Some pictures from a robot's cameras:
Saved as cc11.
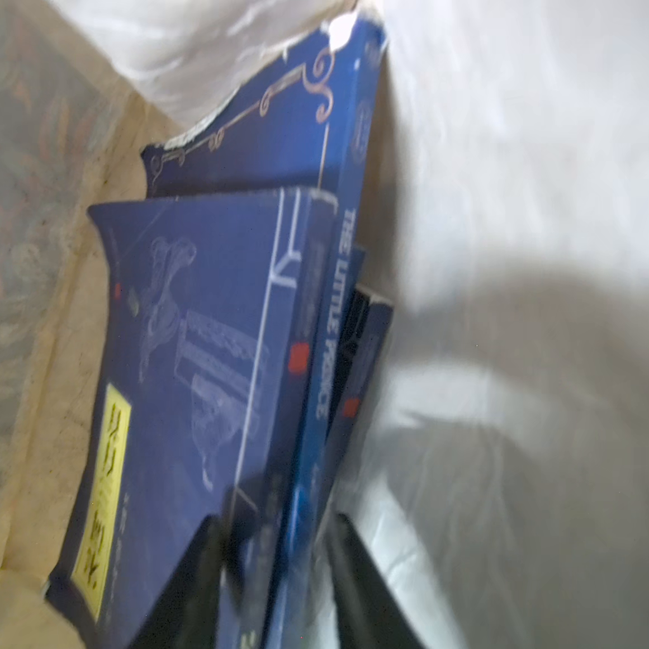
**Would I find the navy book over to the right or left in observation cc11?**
left

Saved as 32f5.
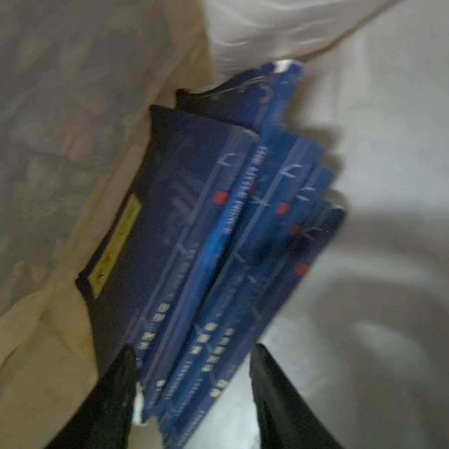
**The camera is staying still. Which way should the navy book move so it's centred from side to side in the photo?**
right

